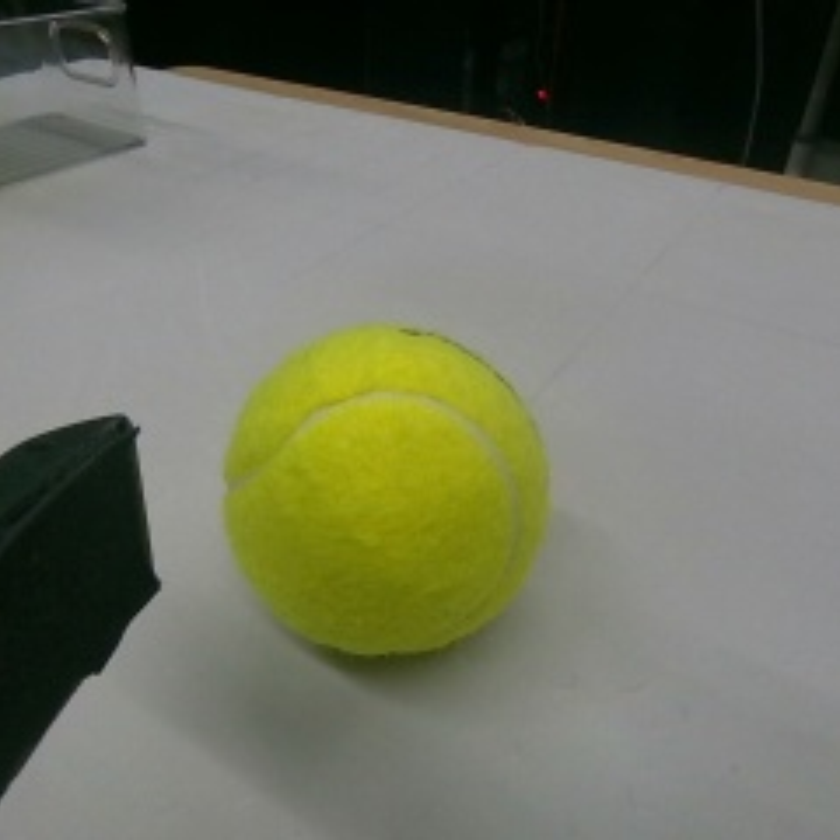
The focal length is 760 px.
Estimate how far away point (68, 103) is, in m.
0.389
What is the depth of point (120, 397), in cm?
23.7
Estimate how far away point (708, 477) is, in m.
0.214
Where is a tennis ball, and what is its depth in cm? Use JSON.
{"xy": [386, 463], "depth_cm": 12.6}
